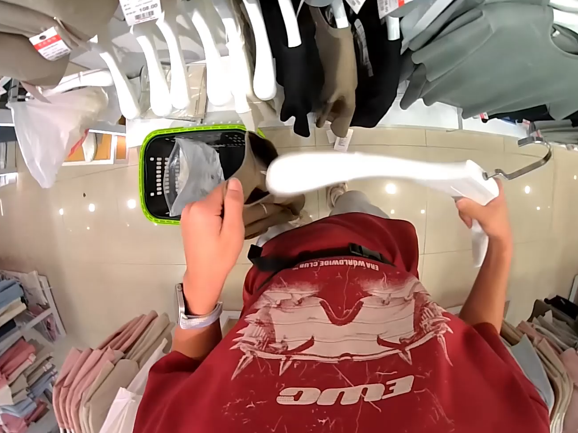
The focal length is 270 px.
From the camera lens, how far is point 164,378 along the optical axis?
11.28 inches

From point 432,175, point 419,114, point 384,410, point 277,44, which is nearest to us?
point 384,410

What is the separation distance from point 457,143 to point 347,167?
148.4cm

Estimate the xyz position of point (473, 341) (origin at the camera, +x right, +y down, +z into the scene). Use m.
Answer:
(0.196, 0.132, 0.216)

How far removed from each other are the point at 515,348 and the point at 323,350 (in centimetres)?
103.8

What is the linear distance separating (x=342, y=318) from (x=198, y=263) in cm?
16.4

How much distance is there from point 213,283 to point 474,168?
1.071 ft

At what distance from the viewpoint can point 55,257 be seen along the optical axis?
5.539ft

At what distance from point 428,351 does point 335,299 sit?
122 millimetres

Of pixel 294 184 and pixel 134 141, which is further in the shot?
pixel 134 141

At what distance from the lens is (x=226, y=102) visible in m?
0.57

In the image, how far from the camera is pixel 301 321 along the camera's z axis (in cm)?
27.0

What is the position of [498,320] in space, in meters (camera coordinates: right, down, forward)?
(0.334, 0.164, 0.313)

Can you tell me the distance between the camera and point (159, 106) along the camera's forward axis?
1.894ft

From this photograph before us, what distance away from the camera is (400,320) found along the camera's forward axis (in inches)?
10.07

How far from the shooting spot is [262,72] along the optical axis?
1.724 ft

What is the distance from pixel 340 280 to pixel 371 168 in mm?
138

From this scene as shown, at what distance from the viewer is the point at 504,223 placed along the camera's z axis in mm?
288

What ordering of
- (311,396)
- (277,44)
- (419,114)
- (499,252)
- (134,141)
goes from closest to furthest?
(311,396)
(499,252)
(277,44)
(419,114)
(134,141)

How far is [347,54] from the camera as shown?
0.50 metres

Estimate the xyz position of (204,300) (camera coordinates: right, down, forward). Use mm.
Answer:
(-98, 97, 292)

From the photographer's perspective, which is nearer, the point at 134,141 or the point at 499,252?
the point at 499,252
